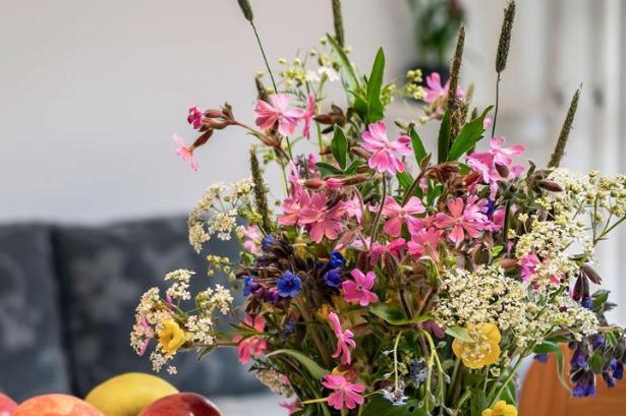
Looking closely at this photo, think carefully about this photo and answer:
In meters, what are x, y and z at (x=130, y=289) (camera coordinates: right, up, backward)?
(-0.43, -0.19, -2.87)

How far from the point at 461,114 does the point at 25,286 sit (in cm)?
210

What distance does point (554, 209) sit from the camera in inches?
32.2

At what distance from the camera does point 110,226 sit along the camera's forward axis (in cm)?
300

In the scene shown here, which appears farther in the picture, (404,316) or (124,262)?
(124,262)

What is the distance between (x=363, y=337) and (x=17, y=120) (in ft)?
8.19

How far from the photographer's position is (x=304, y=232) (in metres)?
0.83

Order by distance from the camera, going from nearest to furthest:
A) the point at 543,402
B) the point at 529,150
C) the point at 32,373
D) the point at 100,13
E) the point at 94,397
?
the point at 94,397
the point at 543,402
the point at 32,373
the point at 100,13
the point at 529,150

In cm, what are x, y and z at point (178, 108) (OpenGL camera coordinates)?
(-38, 29, -348)

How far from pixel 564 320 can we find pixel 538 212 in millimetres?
77

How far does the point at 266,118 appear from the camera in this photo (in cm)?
81

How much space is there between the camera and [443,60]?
3.92 meters

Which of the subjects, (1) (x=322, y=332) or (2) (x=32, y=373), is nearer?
(1) (x=322, y=332)

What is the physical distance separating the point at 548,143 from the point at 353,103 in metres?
3.42

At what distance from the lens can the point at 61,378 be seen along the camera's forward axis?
2758 mm

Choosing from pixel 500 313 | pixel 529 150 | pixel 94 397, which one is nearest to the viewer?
pixel 500 313

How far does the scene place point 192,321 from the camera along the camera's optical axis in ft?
2.69

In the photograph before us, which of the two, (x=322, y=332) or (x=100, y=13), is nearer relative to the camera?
(x=322, y=332)

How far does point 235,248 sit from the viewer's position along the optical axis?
293 centimetres

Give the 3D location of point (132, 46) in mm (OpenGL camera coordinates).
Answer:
(-500, 451, -3369)

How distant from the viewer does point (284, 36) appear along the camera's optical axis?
12.2ft

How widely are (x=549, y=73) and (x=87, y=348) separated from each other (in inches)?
79.2

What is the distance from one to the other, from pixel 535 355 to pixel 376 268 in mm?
153
